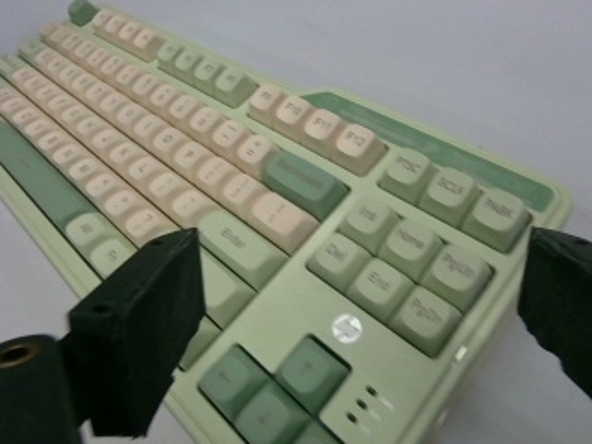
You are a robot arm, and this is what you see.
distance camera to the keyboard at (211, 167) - 18.8 cm
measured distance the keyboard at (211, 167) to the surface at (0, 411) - 14.4 cm
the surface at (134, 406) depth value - 6.8 cm
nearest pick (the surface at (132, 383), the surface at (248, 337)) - the surface at (132, 383)
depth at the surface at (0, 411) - 5.2 cm
